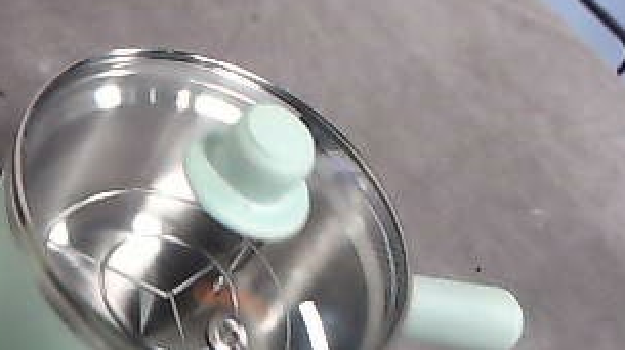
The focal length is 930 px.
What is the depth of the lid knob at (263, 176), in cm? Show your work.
Real size: about 4.3 cm
Edges: (208, 210), (315, 145)
Size in pixels = sqrt((315 - 208)^2 + (210 - 145)^2) = 125 px
Distance from the camera = focal length * real size / size in pixels = 930 * 4.3 / 125 = 32.0 cm
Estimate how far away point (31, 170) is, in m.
0.326
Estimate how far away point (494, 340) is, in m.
0.423
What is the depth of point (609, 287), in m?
0.687
